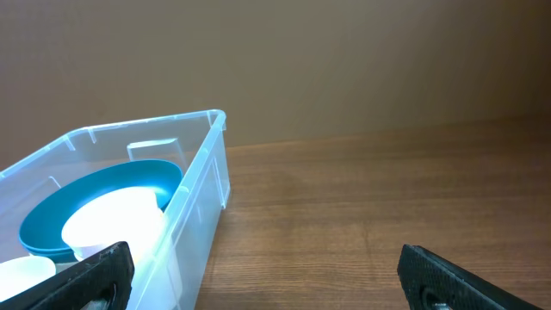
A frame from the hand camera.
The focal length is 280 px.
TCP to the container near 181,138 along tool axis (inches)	14.5
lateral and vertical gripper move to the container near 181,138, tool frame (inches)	left by 6.2, down by 4.0
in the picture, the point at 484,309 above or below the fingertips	below
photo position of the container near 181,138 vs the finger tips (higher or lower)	higher
